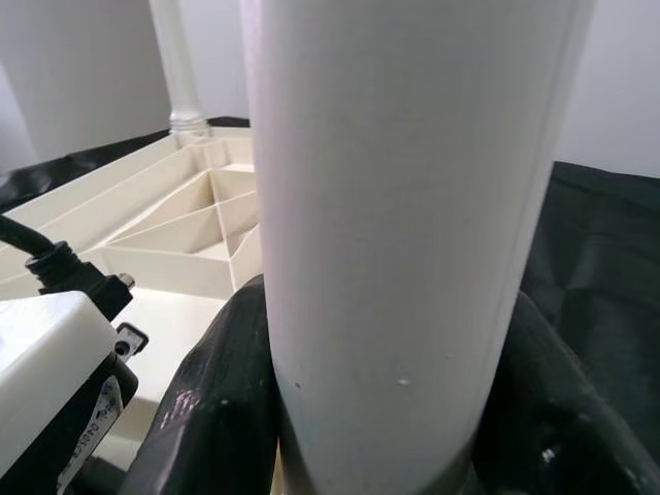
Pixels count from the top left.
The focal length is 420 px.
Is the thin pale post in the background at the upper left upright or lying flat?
It is upright.
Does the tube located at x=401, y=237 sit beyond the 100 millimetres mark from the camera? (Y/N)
N
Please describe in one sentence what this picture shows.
A large white cylindrical object stands close to the camera between two dark gripper fingers, with a cream-coloured compartmented plastic structure, a black cable connector and dark sheeting visible behind and beside it.
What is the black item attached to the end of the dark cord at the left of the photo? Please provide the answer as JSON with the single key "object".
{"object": "cable connector"}
